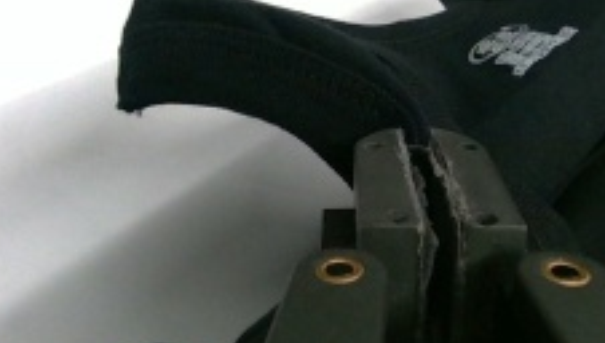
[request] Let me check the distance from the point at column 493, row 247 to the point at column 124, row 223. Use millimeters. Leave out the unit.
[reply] 145
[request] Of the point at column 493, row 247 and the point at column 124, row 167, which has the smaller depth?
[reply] point at column 493, row 247
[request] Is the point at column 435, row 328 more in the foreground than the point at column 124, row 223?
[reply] yes
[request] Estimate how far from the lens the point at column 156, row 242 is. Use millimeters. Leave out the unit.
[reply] 195
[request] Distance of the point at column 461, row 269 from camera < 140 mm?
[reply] yes
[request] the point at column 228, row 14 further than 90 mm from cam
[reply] yes
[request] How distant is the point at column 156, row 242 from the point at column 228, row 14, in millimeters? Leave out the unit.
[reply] 106
